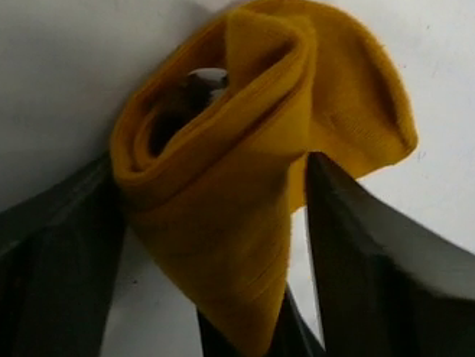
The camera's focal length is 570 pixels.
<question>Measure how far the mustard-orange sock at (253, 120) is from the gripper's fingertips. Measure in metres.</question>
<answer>0.025 metres.</answer>
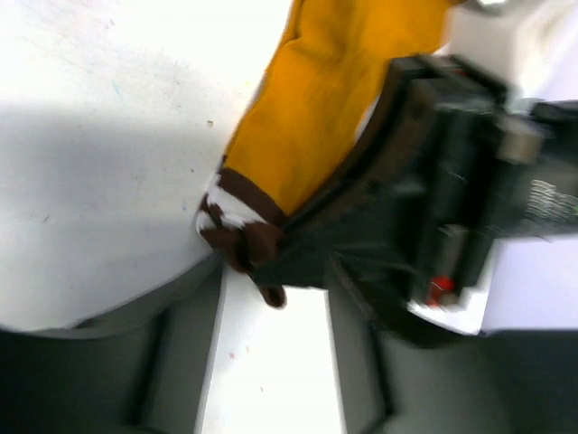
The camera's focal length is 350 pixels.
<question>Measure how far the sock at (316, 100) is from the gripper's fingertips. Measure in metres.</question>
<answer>0.100 metres.</answer>
